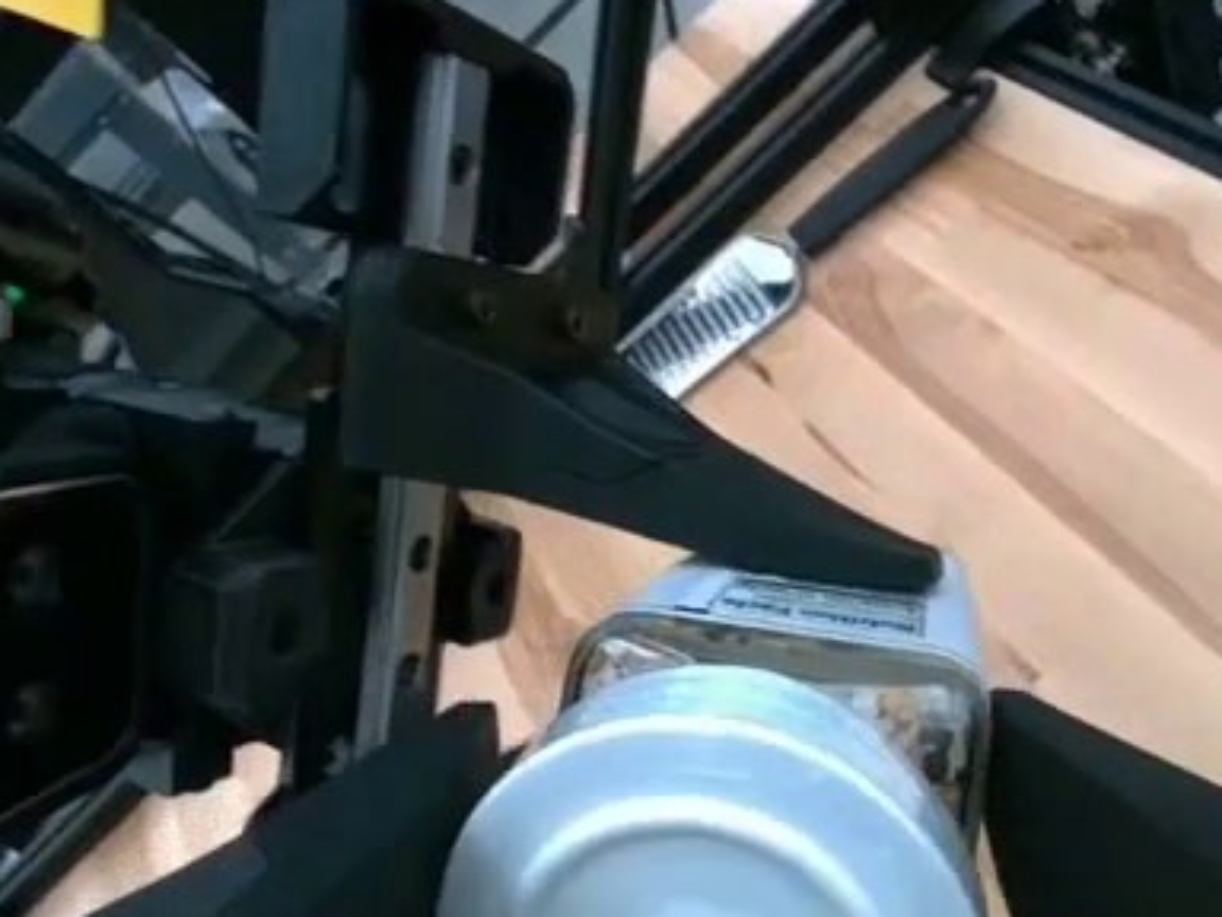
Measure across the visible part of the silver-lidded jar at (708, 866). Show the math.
Actual size ≈ 3.9 cm
Edges: (450, 866), (972, 866)
Size in the image = 972 - 450 = 522 px
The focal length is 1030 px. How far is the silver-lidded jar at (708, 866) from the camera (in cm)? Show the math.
Depth = focal length · actual size / size in the image = 1030 · 3.9 / 522 = 7.7 cm
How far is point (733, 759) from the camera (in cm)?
7.2
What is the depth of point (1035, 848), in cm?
9.3
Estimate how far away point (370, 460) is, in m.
0.136
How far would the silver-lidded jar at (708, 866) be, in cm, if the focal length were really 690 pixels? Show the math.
Depth = focal length · actual size / size in the image = 690 · 3.9 / 522 = 5.2 cm
